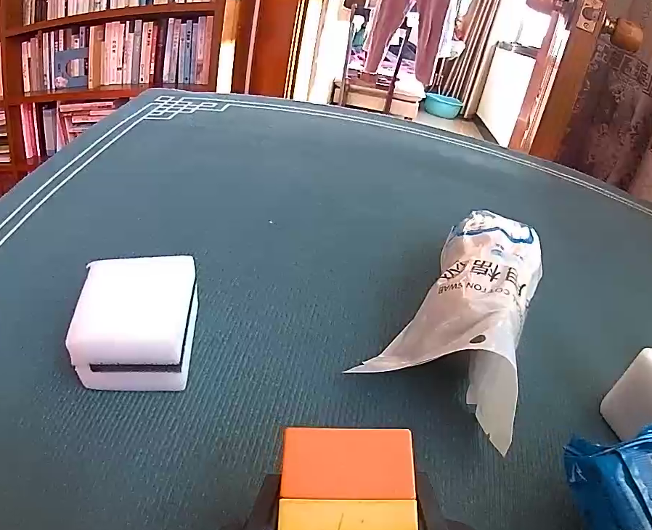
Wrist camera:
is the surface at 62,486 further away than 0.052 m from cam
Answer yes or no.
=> Yes
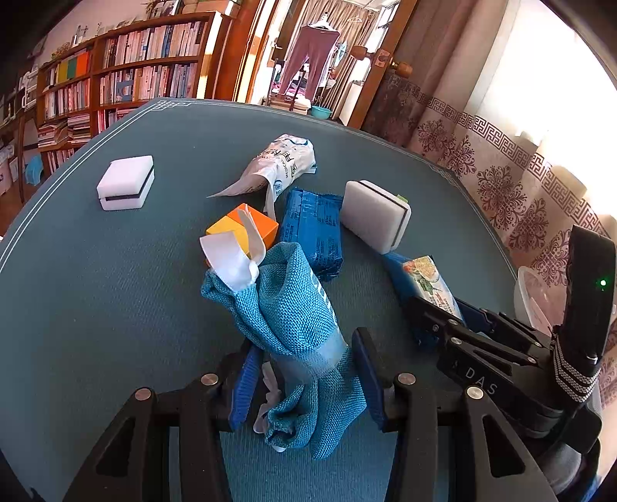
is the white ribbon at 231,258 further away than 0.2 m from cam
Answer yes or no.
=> No
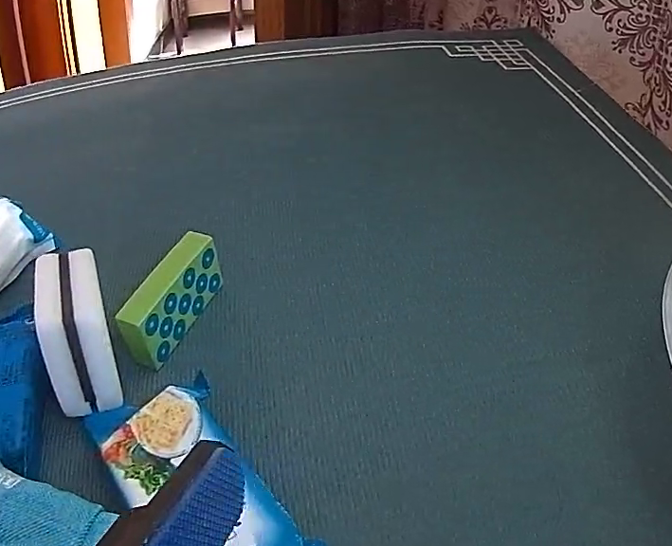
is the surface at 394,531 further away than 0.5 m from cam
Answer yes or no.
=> No
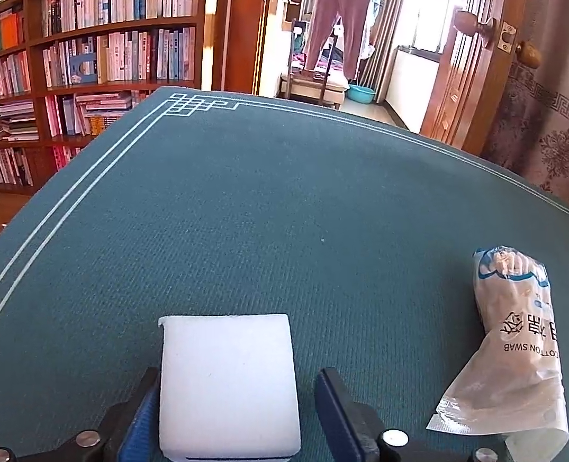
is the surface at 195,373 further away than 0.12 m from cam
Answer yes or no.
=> No
